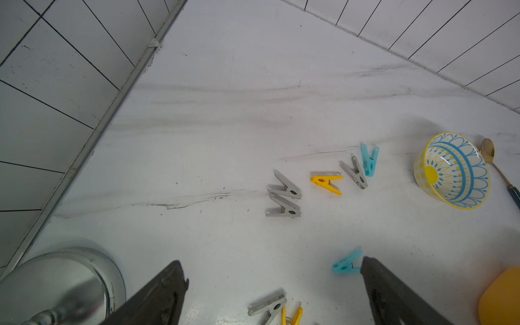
* **forward gap from fingertips along the gripper's pointing direction to the bowl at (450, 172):** 23 cm
* **the bowl left/right of gripper:** Right
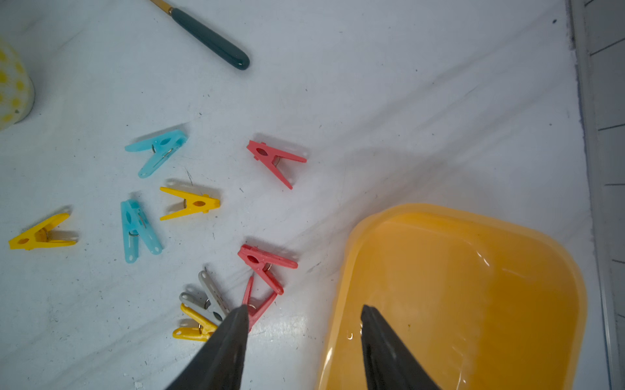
* **forward gap from fingertips along the gripper's pointing direction to the yellow plastic clothespin at (189, 334):** 7 cm
* **the red plastic clothespin at (264, 306) left/right of gripper:** Left
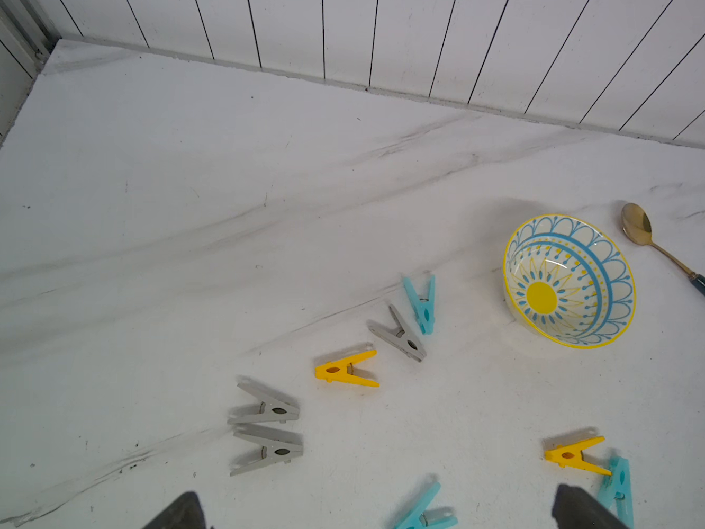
* **forward gap from fingertips along the gripper's pointing direction to the teal clothespin at (416, 516):** 11 cm
* **the teal clothespin at (416, 516) left/right of gripper:** Right
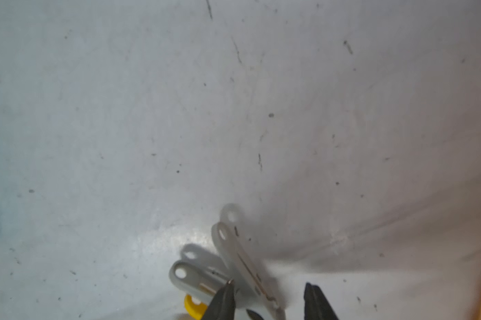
* **forward gap from fingertips along the gripper's pointing direction to the grey plastic clothespin at (246, 264):** 1 cm
* **the grey plastic clothespin at (246, 264) left/right of gripper:** Left
